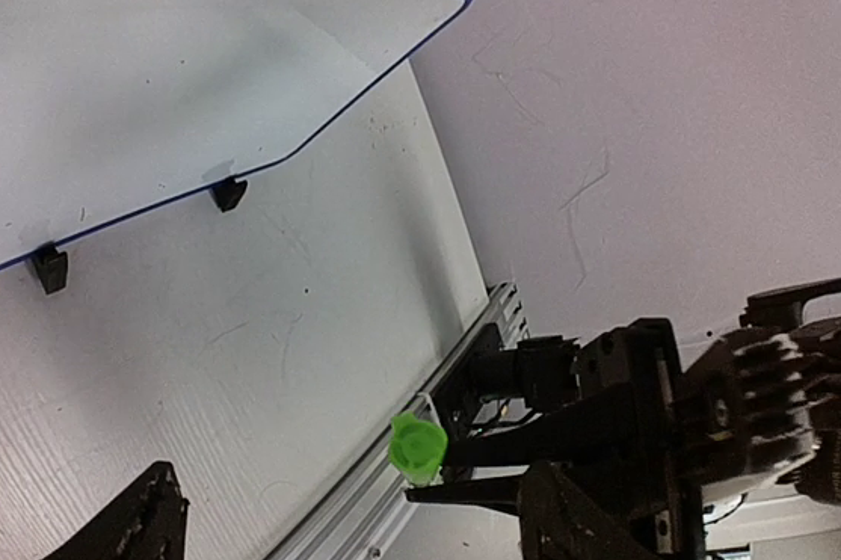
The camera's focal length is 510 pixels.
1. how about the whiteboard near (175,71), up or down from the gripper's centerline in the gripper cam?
up
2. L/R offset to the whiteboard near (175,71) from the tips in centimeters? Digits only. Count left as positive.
+7.0
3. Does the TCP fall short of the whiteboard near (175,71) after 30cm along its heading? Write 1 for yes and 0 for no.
0
